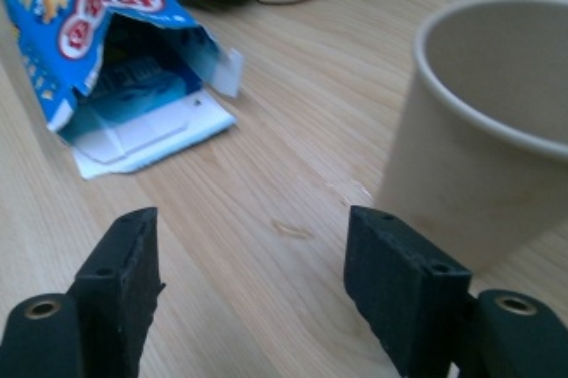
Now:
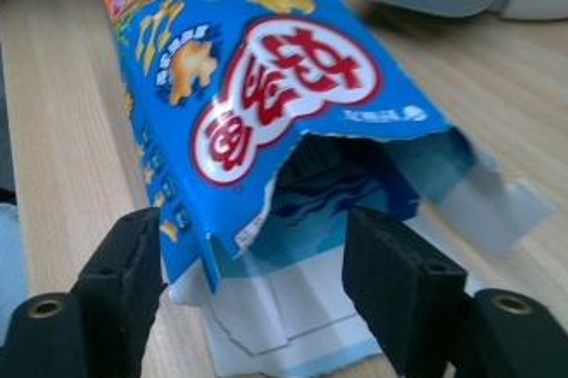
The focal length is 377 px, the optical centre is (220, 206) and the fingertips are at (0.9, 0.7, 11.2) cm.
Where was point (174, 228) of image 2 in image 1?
[50, 92]
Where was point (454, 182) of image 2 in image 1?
[214, 66]
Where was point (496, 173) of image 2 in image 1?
[223, 48]
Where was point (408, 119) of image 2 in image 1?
[175, 20]
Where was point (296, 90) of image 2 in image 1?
[112, 1]
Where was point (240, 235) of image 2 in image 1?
[87, 79]
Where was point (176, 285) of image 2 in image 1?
[52, 121]
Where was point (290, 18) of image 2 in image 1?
out of view
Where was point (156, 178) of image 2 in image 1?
[37, 71]
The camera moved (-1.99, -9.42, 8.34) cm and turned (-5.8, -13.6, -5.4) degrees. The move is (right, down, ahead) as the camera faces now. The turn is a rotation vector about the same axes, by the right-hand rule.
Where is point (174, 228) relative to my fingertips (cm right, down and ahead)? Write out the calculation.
In image 1: (50, 92)
Lens distortion: small
With the camera's turn undone = (50, 92) rotated by (5.8, 13.6, 5.4) degrees = (157, 48)
Shift in y = 48 − 228 = -180 px
Pixels from centre = 48 − 206 = -158 px
Depth = (focal length × move down − pixels from centre × move ahead) ÷ shift = (377 × (-9.42) − (-158) × 8.34) ÷ (-180) = (-3551.34 − (-1317.72)) ÷ (-180) = -2233.62 ÷ (-180) = 12.4 cm
Right of the camera = (x − centre x) × depth ÷ focal length = (174 − 220) × 12.4 ÷ 377 = -1.5 cm
Down from the camera = (y − centre y) × depth ÷ focal length = (228 − 206) × 12.4 ÷ 377 = 0.7 cm
Offset = (right, down, depth) − fingertips = (-1.5, 0.7, 12.4) − (0.9, 0.7, 11.2) = (-2.4, 0.0, 1.2) cm
Is that point where the fingertips would close? maybe
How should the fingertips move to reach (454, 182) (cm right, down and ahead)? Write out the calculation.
In image 1: (214, 66)
Lens distortion: small
With the camera's turn undone = (214, 66) rotated by (5.8, 13.6, 5.4) degrees = (323, 20)
Shift in y = 20 − 182 = -162 px
Pixels from centre = 20 − 206 = -186 px
Depth = (focal length × move down − pixels from centre × move ahead) ÷ shift = (377 × (-9.42) − (-186) × 8.34) ÷ (-162) = (-3551.34 − (-1551.24)) ÷ (-162) = -2000.1 ÷ (-162) = 12.3 cm
Right of the camera = (x − centre x) × depth ÷ focal length = (454 − 220) × 12.3 ÷ 377 = 7.6 cm
Down from the camera = (y − centre y) × depth ÷ focal length = (182 − 206) × 12.3 ÷ 377 = -0.8 cm
Offset = (right, down, depth) − fingertips = (7.6, -0.8, 12.3) − (0.9, 0.7, 11.2) = (6.7, -1.5, 1.1) cm
Is that point where the fingertips would close? no
